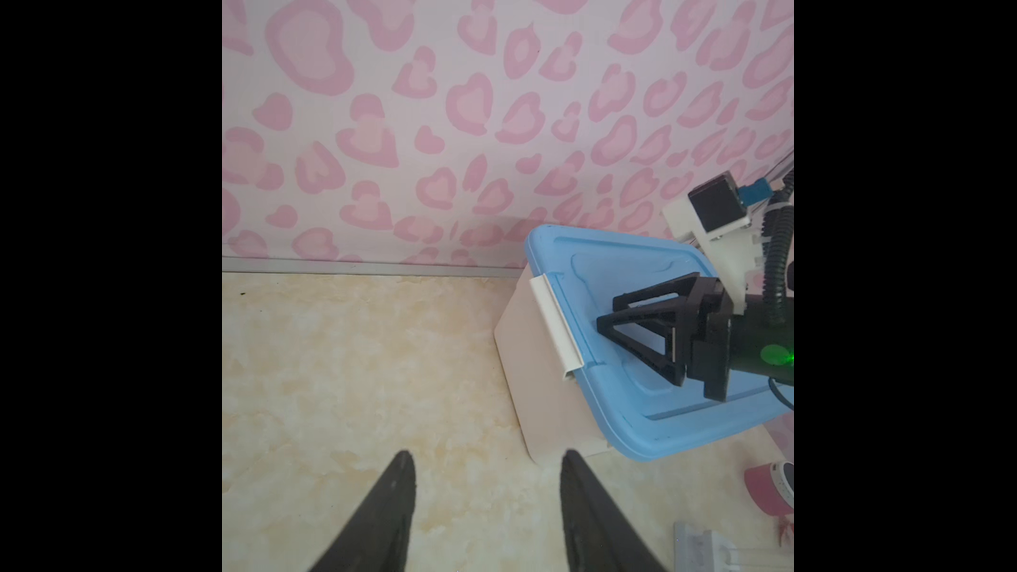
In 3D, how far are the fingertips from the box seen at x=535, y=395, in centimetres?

29.4

